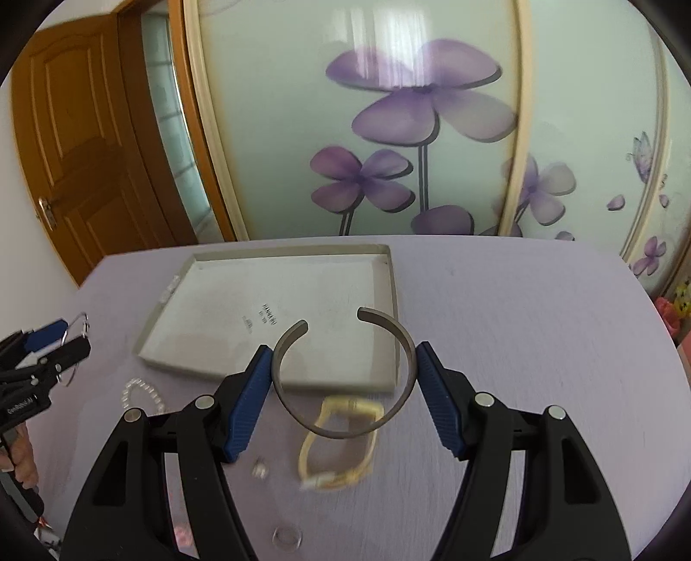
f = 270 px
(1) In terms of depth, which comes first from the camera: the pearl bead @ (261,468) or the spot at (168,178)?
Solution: It looks like the pearl bead @ (261,468) is nearer.
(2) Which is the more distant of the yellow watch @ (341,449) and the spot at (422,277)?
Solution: The spot at (422,277) sits farther back.
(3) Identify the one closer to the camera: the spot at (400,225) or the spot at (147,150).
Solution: the spot at (400,225)
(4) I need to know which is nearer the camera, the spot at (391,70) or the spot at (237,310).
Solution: The spot at (237,310) is in front.
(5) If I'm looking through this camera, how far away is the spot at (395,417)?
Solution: 20.0 cm from the camera.
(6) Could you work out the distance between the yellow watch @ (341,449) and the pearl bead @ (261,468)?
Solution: 7.0 cm
